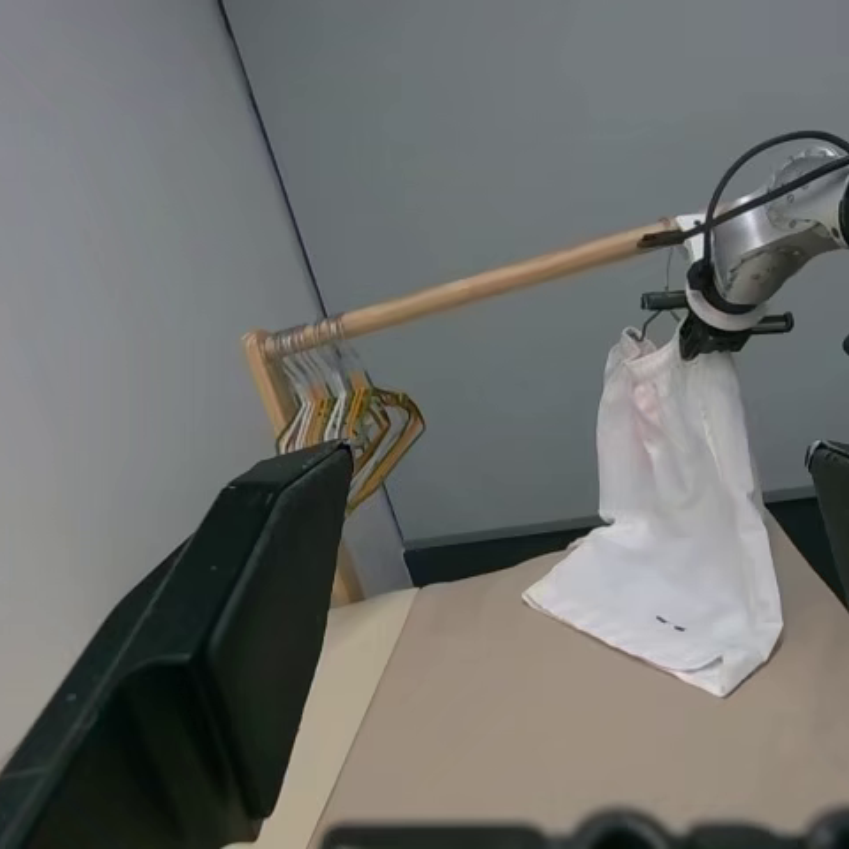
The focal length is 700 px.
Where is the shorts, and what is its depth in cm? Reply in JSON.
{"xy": [681, 512], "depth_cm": 66.6}
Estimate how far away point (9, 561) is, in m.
0.704
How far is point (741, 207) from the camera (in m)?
0.485
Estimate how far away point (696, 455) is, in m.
0.636
